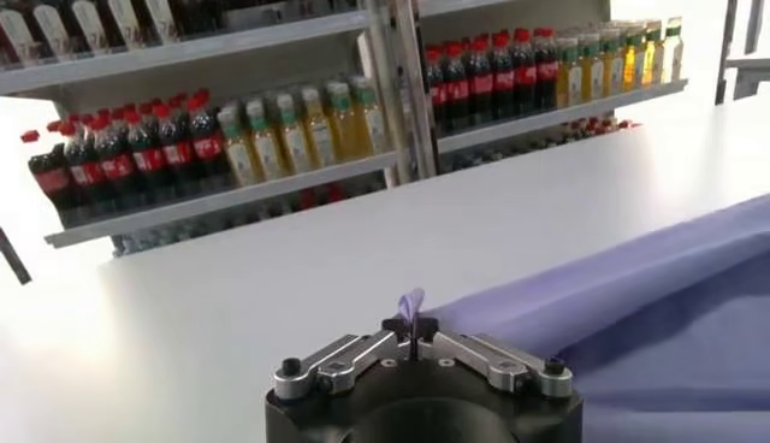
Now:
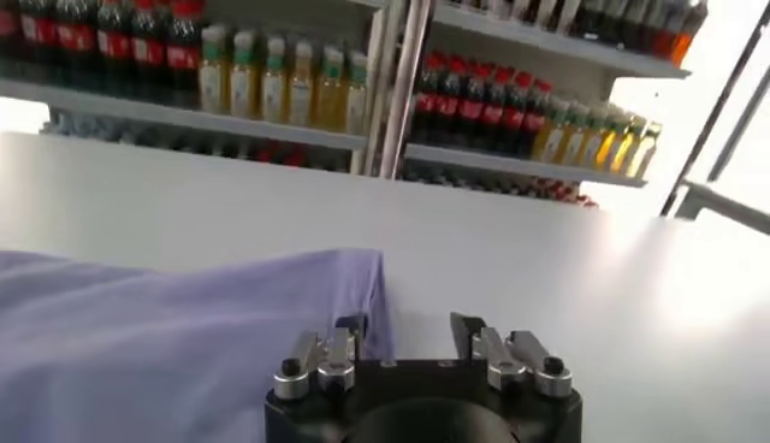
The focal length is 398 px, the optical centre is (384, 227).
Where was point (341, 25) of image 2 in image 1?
[332, 60]
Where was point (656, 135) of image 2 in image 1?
[678, 30]
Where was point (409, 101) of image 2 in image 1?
[425, 100]
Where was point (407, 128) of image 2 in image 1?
[431, 126]
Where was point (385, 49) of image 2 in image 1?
[379, 64]
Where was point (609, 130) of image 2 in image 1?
[626, 47]
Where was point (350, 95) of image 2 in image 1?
[367, 118]
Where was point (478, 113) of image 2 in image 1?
[491, 85]
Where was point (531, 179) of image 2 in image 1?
[564, 127]
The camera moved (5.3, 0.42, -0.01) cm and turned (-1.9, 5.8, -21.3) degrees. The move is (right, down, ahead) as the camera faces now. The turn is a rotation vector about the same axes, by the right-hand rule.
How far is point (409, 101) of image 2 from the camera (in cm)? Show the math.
Same point in image 1: (425, 100)
Lens distortion: small
With the camera's turn undone = (425, 100) rotated by (1.9, -5.8, 21.3) degrees = (431, 103)
Shift in x = 431 − 409 = 22 px
Pixels from centre = 431 − 384 = 47 px
Depth = (focal length × move right − pixels from centre × move ahead) ÷ shift = (398 × 5.3 − 47 × (-0.01)) ÷ 22 = (2109.4 − (-0.47)) ÷ 22 = 2109.87 ÷ 22 = 95.9 cm
